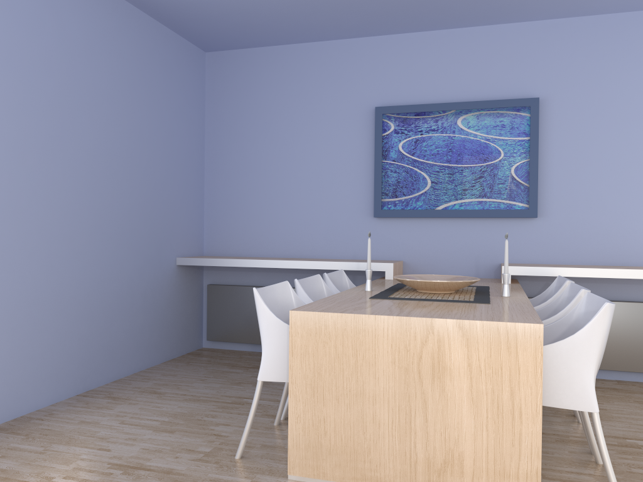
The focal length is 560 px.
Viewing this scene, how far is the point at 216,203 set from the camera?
505 centimetres

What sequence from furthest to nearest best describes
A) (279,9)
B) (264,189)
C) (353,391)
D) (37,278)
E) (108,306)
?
1. (264,189)
2. (279,9)
3. (108,306)
4. (37,278)
5. (353,391)

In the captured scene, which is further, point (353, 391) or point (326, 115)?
point (326, 115)

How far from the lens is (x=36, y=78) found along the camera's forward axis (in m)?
3.20

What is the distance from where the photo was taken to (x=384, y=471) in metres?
2.24

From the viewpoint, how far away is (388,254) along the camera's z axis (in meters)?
4.59

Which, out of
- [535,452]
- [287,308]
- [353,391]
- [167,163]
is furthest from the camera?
[167,163]

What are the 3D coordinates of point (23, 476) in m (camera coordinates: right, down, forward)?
(-1.26, 1.00, 2.36)

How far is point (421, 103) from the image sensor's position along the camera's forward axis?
4.51 metres

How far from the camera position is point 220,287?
16.3 feet

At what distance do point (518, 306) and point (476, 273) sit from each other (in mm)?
1830

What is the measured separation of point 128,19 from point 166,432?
2876 millimetres

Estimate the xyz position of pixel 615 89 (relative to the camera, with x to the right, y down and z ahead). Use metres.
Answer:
(2.16, -1.11, 4.09)

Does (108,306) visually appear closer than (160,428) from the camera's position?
No

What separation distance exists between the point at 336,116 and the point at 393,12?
3.16 ft

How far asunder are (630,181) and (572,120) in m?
0.61

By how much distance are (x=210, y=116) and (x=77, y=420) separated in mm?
2935

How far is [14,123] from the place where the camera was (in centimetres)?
306

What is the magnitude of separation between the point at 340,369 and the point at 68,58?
8.55 ft

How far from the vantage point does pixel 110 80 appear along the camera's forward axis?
12.5 ft

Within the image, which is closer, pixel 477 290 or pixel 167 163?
pixel 477 290

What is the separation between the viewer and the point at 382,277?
4.30 metres

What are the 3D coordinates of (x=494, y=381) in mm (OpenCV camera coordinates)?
(657, 533, 2114)
